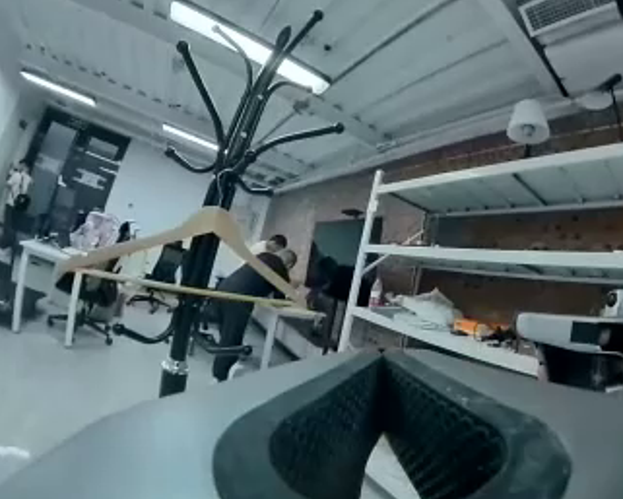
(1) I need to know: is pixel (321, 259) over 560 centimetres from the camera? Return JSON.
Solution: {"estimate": false}
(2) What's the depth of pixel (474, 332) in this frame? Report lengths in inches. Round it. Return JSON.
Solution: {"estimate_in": 51}
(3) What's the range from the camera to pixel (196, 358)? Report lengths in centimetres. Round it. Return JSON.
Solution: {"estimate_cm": 310}
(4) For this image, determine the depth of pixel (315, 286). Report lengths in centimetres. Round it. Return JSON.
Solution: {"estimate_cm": 289}
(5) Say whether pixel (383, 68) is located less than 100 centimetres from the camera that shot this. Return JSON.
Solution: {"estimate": false}
